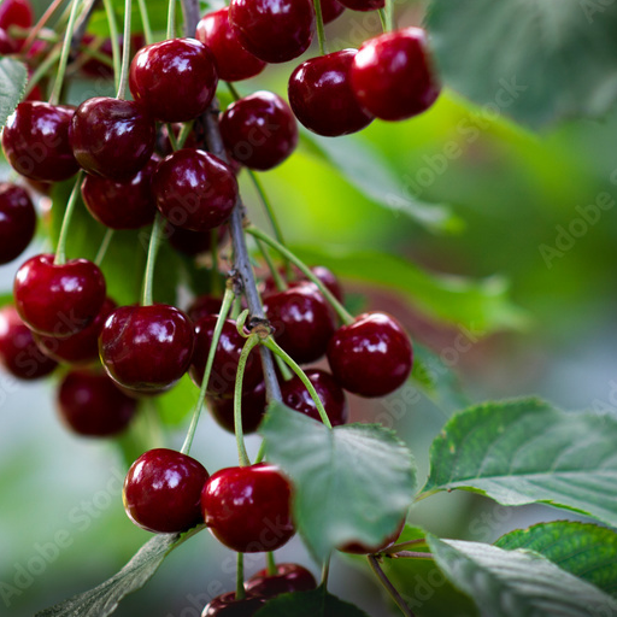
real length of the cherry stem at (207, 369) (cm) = 3.8
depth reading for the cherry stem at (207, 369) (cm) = 21.9
